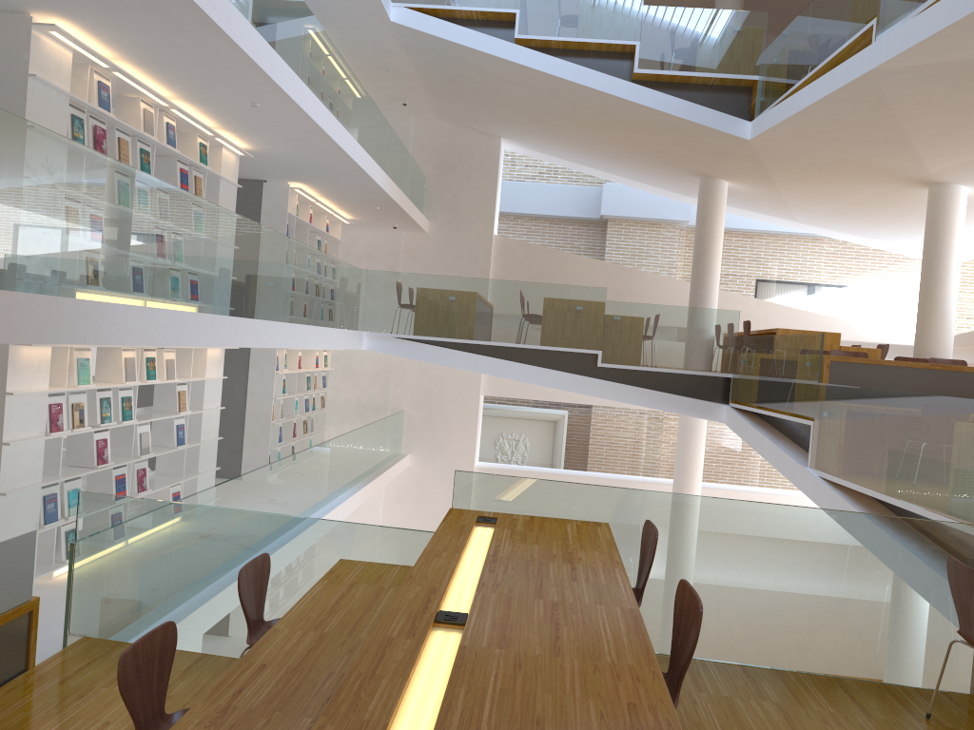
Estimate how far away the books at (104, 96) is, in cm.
632.6
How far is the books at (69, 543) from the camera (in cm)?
640.2
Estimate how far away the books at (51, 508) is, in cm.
607.8
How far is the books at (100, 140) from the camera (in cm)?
633.1
